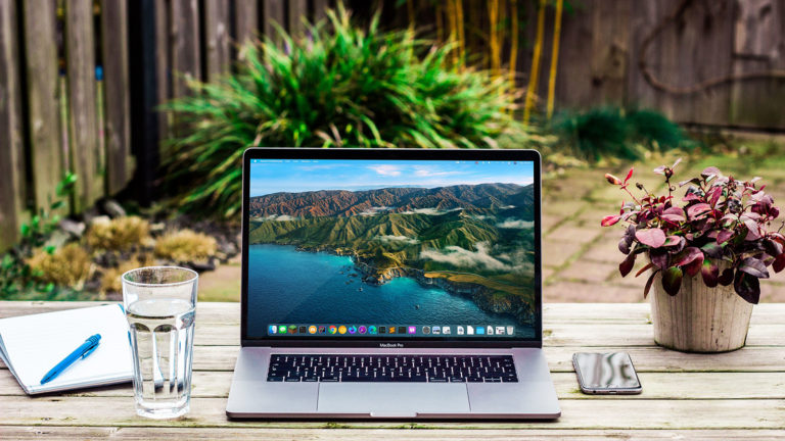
Question: The laptop keyboard is bigger or the drinking glass is bigger?
Answer: my pick is the laptop keyboard

Question: Measured side to side, is the laptop seen at (391, 286) larger than 0.6m? Answer yes or no.
Answer: no

Question: How wide is the blue pen from the gripper's point of view?
Answer: 0.01m

Question: In the real world, how wide is the plant pot seen at (699, 316)?
Answer: I'd say 0.12m.

Question: what is distance of the laptop keyboard to the camera
Answer: Around 1.42m.

